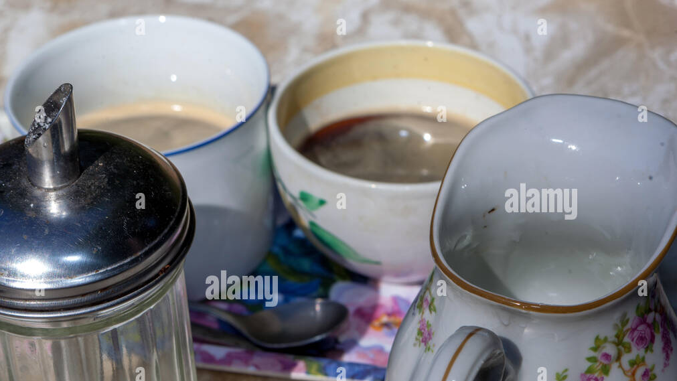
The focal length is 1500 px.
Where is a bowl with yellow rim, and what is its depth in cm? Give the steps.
Pixel: (357, 92)
Edges: (317, 246), (438, 45)
Apparent size = √((438 - 317)² + (246 - 45)²) = 235 px
Real size ≈ 8.3 cm
Distance = focal length · real size / apparent size = 1500 · 8.3 / 235 = 53.0 cm
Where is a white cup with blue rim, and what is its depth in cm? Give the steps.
Pixel: (165, 78)
Edges: (47, 43), (270, 190)
Apparent size = √((270 - 47)² + (190 - 43)²) = 267 px
Real size ≈ 9.6 cm
Distance = focal length · real size / apparent size = 1500 · 9.6 / 267 = 53.9 cm
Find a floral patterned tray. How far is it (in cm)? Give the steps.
Pixel: (316, 282)
Edges: (194, 321), (404, 313)
Apparent size = √((404 - 194)² + (321 - 313)²) = 210 px
Real size ≈ 7.4 cm
Distance = focal length · real size / apparent size = 1500 · 7.4 / 210 = 52.9 cm
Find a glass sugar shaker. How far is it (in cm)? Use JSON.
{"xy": [84, 349], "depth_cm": 43.1}
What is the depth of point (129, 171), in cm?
41.8
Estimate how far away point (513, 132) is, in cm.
43.5
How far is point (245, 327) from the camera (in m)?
0.519
